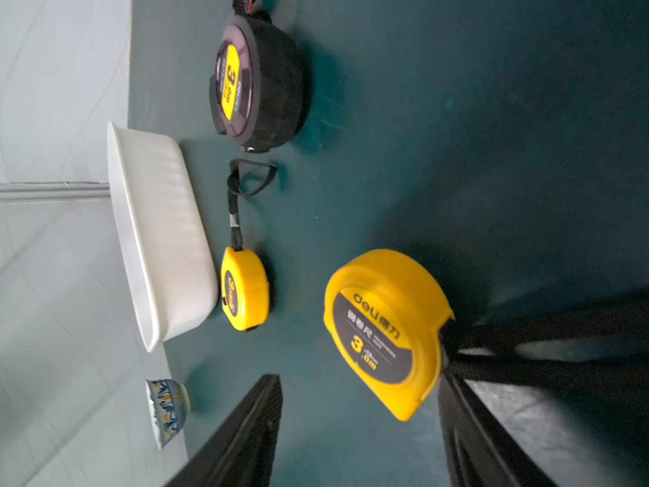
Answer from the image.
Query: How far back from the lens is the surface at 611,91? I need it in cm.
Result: Around 6.4 cm.
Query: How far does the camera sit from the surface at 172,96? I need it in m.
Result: Maybe 0.375 m.
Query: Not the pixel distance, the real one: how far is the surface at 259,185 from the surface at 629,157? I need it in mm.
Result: The distance is about 208 mm.
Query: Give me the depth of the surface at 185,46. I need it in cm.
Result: It's about 31.3 cm away.
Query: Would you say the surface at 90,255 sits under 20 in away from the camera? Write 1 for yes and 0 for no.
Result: 0
